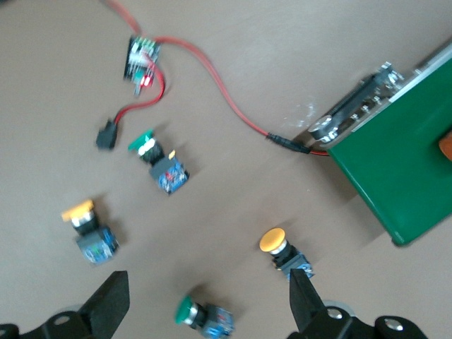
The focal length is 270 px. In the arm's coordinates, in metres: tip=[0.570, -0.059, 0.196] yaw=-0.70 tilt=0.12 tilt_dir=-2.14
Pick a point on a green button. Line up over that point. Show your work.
Green button: at (201, 315)
Spot straight below the gripper: (218, 186)
Gap right in the picture ≈ -0.026 m
Gap up in the picture ≈ -0.175 m
Picture right, in the arm's axes = (cos(yaw), sin(yaw)) = (cos(-0.70), sin(-0.70)) = (0.765, -0.644)
Picture up, in the arm's axes = (-sin(yaw), cos(yaw)) = (0.644, 0.765)
Move = gap right × picture right + gap up × picture up = -0.026 × (0.765, -0.644) + (-0.175) × (0.644, 0.765) = (-0.133, -0.117) m
Goal = tip + move = (0.570, -0.059) + (-0.133, -0.117) = (0.437, -0.176) m
Length of the move = √((-0.133)² + (-0.117)²) = 0.177 m
Lined up before the move (within 0.02 m)? 0.177 ≥ 0.02, so no
